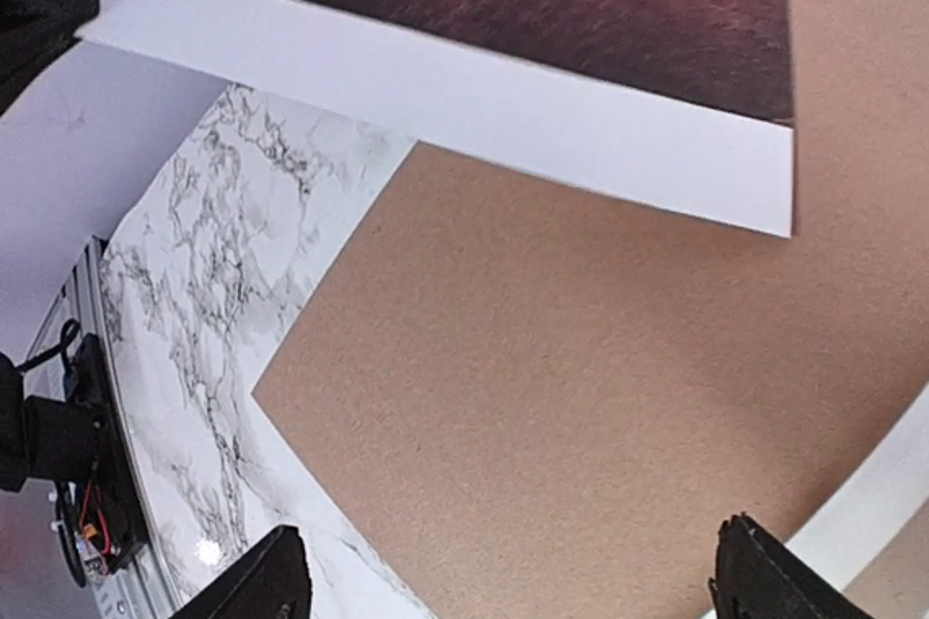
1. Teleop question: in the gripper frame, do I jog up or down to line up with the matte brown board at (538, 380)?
down
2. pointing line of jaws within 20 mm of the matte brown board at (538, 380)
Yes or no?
No.
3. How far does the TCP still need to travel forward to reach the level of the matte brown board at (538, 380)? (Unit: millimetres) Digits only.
120
